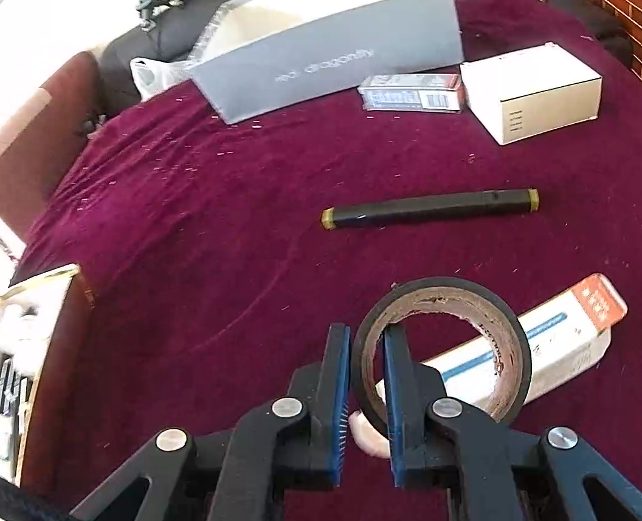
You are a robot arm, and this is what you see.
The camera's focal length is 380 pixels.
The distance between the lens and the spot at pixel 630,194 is 189 millimeters.
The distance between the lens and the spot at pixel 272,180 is 334 millimeters.
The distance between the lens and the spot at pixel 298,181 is 318 millimeters.
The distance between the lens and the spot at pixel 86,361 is 293 millimeters.
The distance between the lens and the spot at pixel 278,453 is 70 millimeters.
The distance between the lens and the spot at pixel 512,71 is 242 millimeters.
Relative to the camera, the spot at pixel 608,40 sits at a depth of 669 millimeters.
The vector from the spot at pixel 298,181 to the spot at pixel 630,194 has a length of 264 millimeters.
